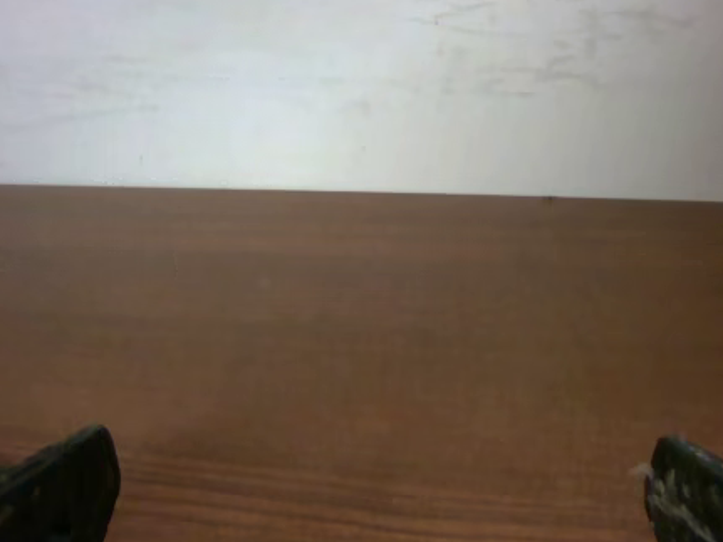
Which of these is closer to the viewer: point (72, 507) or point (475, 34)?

point (72, 507)

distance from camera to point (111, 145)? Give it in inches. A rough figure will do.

approx. 25 inches

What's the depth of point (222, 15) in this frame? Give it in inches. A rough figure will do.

approx. 22 inches

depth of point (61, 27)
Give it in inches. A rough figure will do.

approx. 23 inches

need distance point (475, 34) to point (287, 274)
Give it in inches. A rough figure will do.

approx. 12 inches

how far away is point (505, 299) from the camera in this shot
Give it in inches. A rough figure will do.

approx. 17 inches

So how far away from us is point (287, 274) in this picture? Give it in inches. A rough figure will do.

approx. 19 inches

